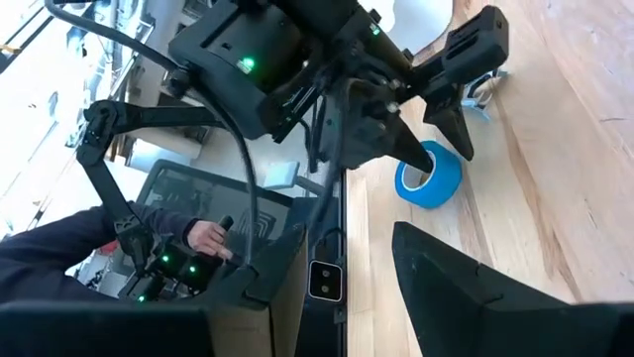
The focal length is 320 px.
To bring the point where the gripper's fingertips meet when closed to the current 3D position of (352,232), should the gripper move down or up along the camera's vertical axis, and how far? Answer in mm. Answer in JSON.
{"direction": "down", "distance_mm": 47}

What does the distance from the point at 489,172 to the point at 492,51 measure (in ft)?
0.380

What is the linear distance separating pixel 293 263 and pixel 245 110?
0.137m

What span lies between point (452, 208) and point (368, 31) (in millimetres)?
170

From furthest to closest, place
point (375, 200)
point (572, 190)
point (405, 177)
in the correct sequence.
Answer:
point (375, 200)
point (405, 177)
point (572, 190)

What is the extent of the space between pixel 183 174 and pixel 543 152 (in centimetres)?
126.5

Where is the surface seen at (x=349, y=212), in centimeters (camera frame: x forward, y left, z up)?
(43.5, -4.3, -4.2)

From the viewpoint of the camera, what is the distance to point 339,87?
0.724ft

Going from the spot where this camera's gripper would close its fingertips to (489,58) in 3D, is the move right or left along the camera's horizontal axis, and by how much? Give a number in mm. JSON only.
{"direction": "right", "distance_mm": 92}

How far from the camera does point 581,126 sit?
0.717 feet

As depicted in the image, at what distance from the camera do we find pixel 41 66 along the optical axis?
3.145 metres

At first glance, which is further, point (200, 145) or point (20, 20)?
point (200, 145)

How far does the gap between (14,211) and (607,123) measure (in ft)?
14.759

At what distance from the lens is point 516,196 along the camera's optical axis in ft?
0.790

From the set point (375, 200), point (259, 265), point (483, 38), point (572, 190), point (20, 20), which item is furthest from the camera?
point (20, 20)

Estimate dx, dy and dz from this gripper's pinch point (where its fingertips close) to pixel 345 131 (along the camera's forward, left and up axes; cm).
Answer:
(10.0, -0.7, 5.1)

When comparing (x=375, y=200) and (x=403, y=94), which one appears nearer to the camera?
(x=403, y=94)

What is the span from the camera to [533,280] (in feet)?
0.695

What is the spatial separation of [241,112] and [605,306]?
0.187m

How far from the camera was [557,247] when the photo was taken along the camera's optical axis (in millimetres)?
206

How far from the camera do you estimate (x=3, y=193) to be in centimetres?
313.1

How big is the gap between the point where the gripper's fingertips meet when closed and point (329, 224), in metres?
0.352

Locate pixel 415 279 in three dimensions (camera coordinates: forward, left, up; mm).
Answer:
(86, -26, -26)

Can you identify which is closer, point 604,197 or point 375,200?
point 604,197

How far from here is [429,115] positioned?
0.236 metres

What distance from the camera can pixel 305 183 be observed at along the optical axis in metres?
1.132

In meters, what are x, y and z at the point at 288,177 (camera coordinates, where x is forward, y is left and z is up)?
(1.103, 0.099, 0.015)
